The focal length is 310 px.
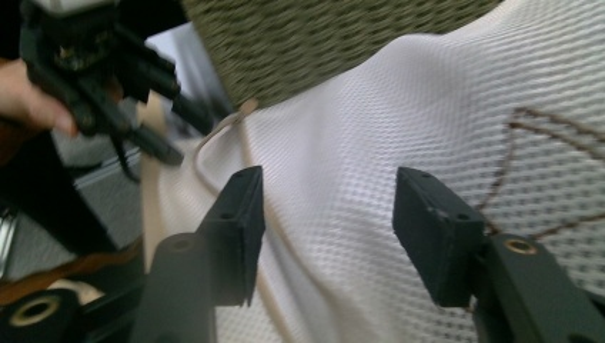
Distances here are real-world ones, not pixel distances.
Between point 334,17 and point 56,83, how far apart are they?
0.213 m

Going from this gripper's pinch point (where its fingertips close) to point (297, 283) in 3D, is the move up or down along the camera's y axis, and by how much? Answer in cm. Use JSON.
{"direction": "down", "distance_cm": 5.7}

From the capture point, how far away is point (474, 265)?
0.236 feet

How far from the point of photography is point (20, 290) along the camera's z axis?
1.084 ft

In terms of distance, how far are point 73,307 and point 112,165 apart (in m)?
1.474

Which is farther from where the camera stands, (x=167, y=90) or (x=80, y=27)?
(x=167, y=90)

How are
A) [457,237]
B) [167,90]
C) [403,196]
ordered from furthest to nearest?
[167,90], [403,196], [457,237]

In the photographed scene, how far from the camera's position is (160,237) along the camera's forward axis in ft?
0.788

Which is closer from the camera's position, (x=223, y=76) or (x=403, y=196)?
(x=403, y=196)

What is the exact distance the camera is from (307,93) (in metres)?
0.273

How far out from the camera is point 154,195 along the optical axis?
26.5cm

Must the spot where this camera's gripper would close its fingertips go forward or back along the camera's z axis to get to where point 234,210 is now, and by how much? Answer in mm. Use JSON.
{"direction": "back", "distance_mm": 36}

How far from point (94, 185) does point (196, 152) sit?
123.9 centimetres

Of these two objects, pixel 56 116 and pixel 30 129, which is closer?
pixel 56 116

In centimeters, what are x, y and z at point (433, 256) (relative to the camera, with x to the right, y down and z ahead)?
(3.4, 2.2, 7.9)

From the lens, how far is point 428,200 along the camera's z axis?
0.082 meters

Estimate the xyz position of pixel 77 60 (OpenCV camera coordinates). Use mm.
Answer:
(-161, -79, 221)

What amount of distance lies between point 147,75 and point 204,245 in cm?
22.7

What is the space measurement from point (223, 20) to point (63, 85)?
126 millimetres

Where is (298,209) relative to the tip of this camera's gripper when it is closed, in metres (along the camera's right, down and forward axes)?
(-0.011, 0.017, 0.081)

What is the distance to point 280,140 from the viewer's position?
24.4cm

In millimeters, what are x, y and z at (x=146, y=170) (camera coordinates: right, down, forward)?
(-141, 0, 281)

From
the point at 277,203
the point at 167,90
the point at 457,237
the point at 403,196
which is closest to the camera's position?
the point at 457,237

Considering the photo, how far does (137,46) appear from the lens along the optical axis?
0.246m

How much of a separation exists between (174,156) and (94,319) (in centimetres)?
20.3

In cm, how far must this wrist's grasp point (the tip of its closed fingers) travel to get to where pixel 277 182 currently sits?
10.9

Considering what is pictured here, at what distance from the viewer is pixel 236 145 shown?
256 millimetres
